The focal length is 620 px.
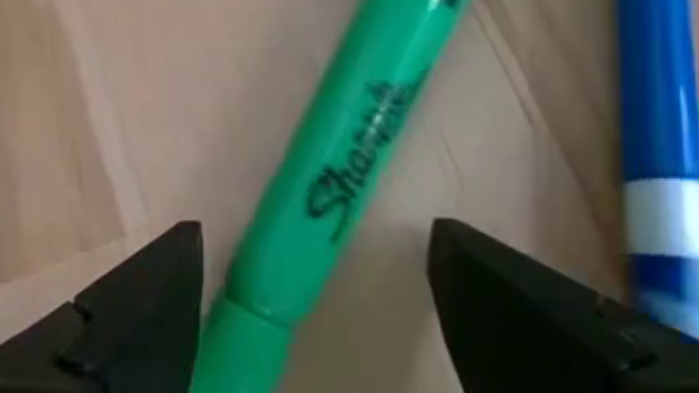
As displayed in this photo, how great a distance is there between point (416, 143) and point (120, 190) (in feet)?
0.197

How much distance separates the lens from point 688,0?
0.366ft

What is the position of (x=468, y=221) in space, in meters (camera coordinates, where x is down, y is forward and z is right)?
(0.004, 0.115, 0.021)

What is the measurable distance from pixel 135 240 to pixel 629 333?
88 millimetres

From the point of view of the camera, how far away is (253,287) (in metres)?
0.105

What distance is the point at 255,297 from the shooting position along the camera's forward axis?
0.105m

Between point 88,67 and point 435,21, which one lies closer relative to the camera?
point 435,21

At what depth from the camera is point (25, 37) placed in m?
0.129

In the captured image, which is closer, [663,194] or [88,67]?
[663,194]

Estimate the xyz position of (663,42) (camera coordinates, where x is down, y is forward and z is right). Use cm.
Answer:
(-2.6, 10.7, 5.2)

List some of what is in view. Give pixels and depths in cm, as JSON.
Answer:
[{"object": "blue marker", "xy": [661, 130], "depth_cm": 10.6}, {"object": "green marker", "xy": [359, 207], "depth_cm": 10.8}]

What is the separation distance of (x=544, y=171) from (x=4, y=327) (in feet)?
0.362

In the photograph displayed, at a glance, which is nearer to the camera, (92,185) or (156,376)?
(156,376)

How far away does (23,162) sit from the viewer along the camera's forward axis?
12.5cm

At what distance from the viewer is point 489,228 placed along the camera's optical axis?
11.5cm

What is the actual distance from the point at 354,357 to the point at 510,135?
0.049m

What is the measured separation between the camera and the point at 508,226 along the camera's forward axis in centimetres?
11.4

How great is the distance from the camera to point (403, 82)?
105 millimetres
